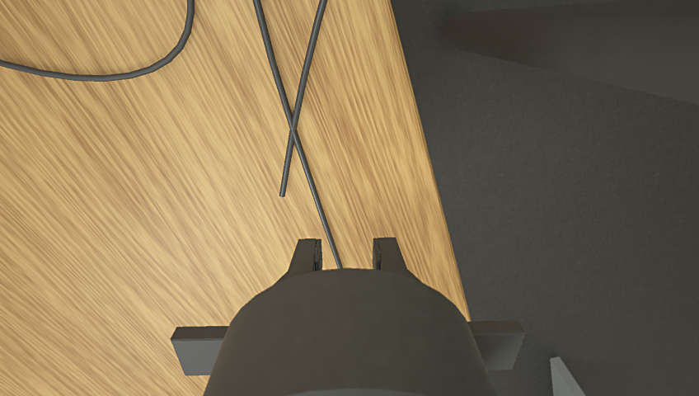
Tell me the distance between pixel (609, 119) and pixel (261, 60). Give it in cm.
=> About 122.5 cm.
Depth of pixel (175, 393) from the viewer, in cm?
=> About 36.0 cm.
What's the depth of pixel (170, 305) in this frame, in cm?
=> About 30.0 cm.
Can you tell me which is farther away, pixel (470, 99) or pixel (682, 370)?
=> Pixel (682, 370).
